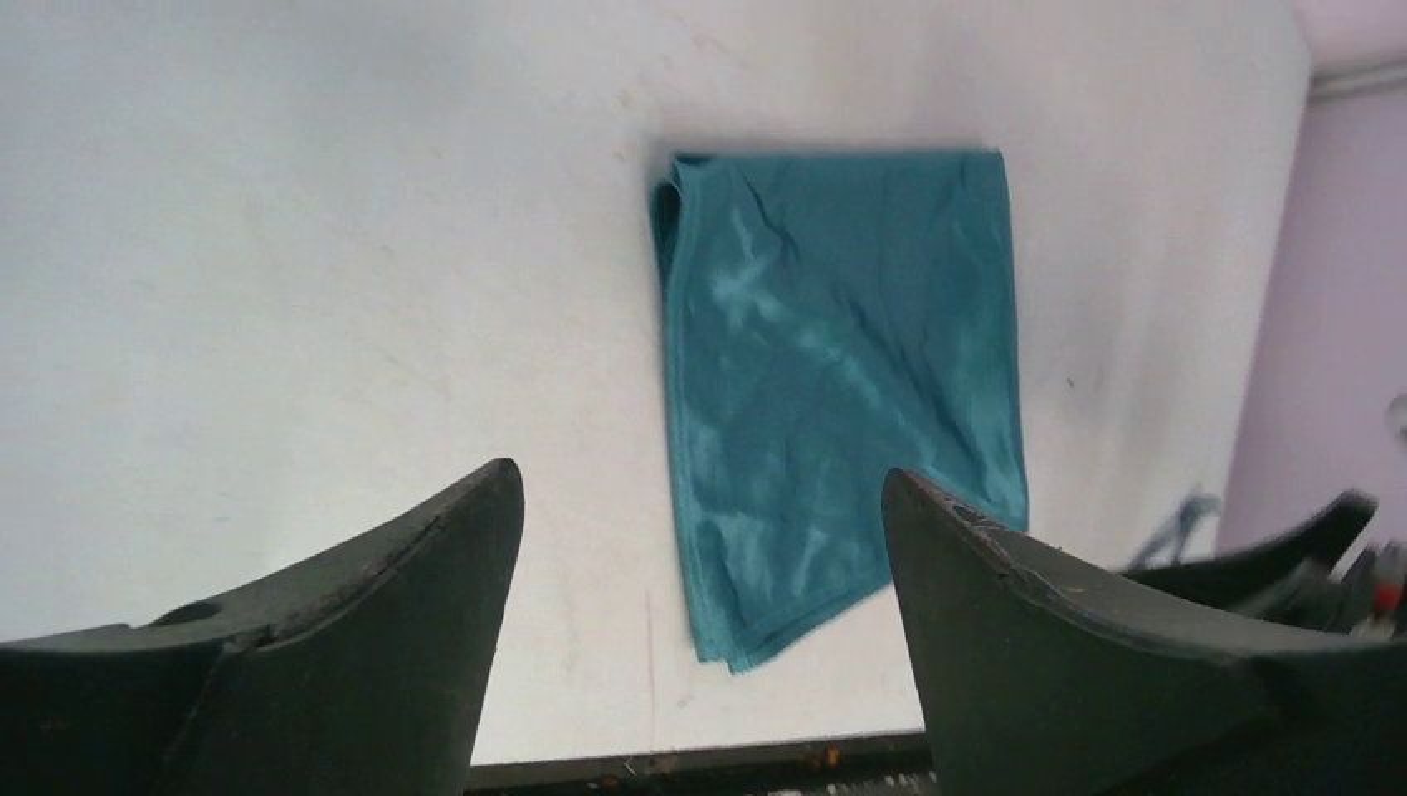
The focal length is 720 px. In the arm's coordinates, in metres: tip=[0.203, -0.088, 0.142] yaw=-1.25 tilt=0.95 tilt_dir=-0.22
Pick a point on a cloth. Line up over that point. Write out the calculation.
Cloth: pixel (833, 256)
Where the gripper would land: (483, 417)
Gap right in the image ≈ 0.173 m
Gap up in the image ≈ 0.066 m
Image right, in the arm's axes = (cos(yaw), sin(yaw)) = (cos(-1.25), sin(-1.25)) = (0.315, -0.949)
Image up, in the arm's axes = (-sin(yaw), cos(yaw)) = (0.949, 0.315)
Move = gap right × image right + gap up × image up = 0.173 × (0.315, -0.949) + 0.066 × (0.949, 0.315) = (0.117, -0.143) m
Target = tip + move = (0.203, -0.088) + (0.117, -0.143) = (0.320, -0.231) m
Length of the move = √(0.117² + (-0.143)²) = 0.185 m
Lined up already (within 0.02 m)? 0.185 ≥ 0.02, so no
